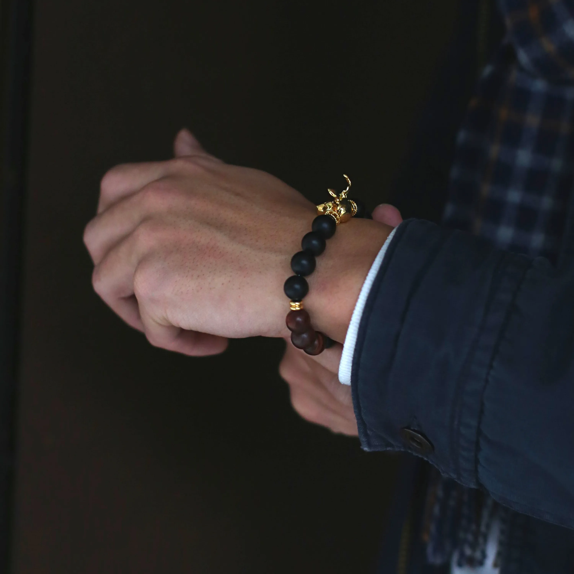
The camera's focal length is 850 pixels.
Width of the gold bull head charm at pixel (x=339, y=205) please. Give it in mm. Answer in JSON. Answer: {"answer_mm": 16}
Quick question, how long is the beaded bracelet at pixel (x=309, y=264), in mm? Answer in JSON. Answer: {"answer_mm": 75}
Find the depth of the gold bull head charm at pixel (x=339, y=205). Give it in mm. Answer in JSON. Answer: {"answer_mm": 374}
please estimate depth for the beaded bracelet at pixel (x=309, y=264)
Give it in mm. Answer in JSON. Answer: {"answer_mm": 351}
